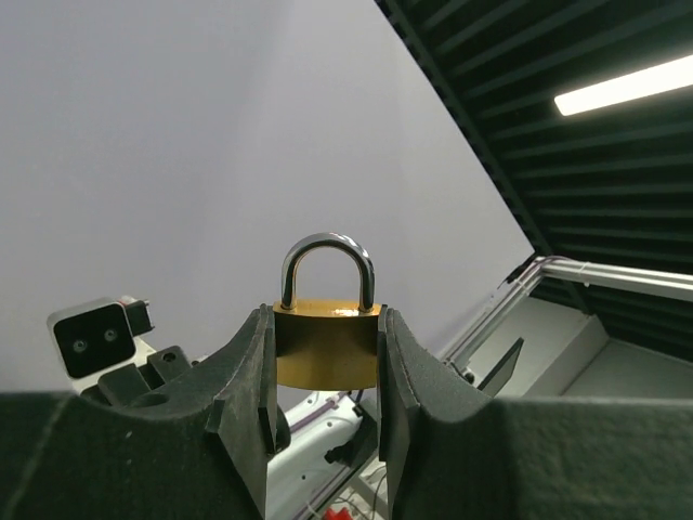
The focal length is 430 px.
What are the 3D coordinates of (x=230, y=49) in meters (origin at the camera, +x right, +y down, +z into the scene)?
(-0.211, -0.379, 0.740)

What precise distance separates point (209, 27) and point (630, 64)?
2260 mm

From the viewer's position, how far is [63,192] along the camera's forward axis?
0.69m

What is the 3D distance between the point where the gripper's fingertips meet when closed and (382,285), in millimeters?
737

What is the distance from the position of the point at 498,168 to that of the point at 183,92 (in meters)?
3.22

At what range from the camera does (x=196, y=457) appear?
2.42 inches

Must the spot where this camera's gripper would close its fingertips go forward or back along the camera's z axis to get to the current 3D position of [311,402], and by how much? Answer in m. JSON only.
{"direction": "forward", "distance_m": 0.317}

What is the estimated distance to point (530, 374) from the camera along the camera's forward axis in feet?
11.67

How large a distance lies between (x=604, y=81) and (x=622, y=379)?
2.48m

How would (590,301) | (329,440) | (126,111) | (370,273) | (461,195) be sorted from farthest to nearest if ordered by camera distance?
(590,301) > (461,195) > (126,111) > (329,440) > (370,273)

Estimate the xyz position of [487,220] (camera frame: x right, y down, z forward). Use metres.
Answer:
(0.308, -0.100, 0.949)

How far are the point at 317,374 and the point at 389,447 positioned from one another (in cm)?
4.0

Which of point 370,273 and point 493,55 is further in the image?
point 493,55

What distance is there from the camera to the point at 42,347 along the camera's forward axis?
2.292 ft

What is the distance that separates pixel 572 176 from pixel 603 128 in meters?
0.53

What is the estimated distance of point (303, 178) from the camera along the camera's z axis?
31.70 inches

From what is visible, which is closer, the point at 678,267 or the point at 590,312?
the point at 678,267

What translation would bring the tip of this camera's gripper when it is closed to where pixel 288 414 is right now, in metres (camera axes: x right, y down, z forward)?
(-0.058, 0.138, 0.297)

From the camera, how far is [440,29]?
2.94m

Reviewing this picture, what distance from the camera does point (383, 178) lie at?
2.811 ft

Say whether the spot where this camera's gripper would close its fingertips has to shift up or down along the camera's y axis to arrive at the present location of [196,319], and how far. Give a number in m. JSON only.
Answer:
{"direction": "down", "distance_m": 0.079}

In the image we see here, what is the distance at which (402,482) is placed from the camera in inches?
3.17

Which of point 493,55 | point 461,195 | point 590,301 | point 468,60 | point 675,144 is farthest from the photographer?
point 590,301

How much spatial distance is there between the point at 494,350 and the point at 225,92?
3693 millimetres

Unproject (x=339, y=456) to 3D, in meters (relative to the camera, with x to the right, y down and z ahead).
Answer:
(-0.013, 0.230, 0.508)

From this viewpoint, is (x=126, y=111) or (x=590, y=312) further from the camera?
(x=590, y=312)

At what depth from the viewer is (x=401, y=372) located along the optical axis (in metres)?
0.09
